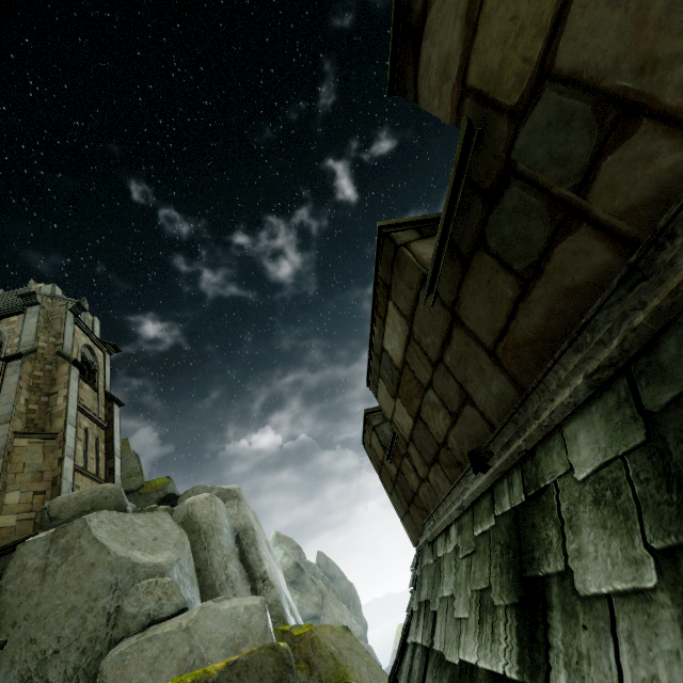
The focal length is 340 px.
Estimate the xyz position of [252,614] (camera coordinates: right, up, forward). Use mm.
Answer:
(-2562, -7841, 9820)

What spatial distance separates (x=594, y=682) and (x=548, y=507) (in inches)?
21.8

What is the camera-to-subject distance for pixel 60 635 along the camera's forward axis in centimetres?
939

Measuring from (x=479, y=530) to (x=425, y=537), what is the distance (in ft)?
7.72

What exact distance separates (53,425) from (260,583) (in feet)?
39.9

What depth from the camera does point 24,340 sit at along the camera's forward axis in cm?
1792

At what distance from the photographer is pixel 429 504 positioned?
414 cm

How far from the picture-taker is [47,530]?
485 inches

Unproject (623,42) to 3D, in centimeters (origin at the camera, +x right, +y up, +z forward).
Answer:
(86, 91, 104)

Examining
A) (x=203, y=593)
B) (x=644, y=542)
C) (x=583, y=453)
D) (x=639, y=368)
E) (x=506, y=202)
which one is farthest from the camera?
(x=203, y=593)

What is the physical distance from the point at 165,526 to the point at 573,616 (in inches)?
628

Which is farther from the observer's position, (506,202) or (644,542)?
(506,202)

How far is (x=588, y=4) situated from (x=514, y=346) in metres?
1.38

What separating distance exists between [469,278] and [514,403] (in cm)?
81

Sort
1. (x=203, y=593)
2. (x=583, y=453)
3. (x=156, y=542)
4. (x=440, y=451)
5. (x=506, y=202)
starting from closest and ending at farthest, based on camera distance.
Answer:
(x=583, y=453) → (x=506, y=202) → (x=440, y=451) → (x=156, y=542) → (x=203, y=593)

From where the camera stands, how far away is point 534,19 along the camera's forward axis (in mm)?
1256

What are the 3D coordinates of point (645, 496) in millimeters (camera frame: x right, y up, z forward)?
(852, -436, 958)

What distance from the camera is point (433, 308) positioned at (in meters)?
2.59

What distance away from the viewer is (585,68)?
3.80ft

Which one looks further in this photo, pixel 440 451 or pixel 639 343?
pixel 440 451

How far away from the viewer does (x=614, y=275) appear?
128 cm

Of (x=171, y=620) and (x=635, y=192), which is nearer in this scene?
(x=635, y=192)

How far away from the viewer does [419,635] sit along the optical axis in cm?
349
